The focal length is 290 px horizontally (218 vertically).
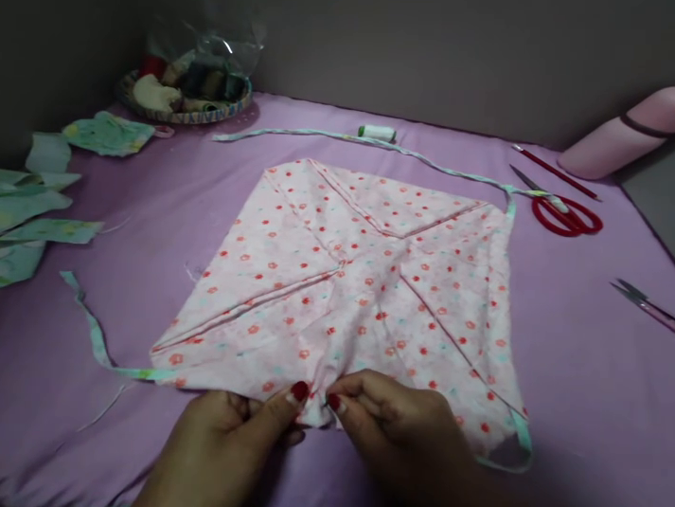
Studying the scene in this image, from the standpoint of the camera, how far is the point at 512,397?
27.0 cm

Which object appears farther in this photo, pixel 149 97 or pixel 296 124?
pixel 296 124

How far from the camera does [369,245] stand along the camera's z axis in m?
0.308

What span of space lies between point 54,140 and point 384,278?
1.342 feet

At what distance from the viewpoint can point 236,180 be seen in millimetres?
333

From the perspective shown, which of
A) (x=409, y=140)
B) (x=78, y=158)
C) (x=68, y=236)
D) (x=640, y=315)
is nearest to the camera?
(x=68, y=236)

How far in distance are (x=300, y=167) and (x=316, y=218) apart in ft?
0.316

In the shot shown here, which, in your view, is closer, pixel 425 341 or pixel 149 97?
pixel 425 341

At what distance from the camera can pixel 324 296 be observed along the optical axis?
11.11 inches

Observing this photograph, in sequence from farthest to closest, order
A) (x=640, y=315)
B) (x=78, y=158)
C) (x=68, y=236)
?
(x=640, y=315)
(x=78, y=158)
(x=68, y=236)

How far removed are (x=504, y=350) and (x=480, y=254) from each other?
0.126 meters

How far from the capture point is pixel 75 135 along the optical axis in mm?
297

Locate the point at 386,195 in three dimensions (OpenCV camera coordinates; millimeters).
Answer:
(61, -96, 359)

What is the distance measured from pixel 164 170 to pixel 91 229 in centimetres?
11.6

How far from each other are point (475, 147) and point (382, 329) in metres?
0.423

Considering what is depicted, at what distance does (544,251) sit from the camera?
0.385 metres

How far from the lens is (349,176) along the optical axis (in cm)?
36.0

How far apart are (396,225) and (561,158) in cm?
39.2

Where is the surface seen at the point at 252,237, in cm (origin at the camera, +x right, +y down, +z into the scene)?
(-8.6, -2.2, 29.3)

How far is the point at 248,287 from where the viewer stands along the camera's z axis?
0.841ft

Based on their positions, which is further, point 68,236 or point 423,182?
point 423,182

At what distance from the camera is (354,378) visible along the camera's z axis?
0.225 meters

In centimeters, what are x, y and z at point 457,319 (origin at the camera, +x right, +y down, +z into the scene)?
(10.8, 7.8, 29.0)
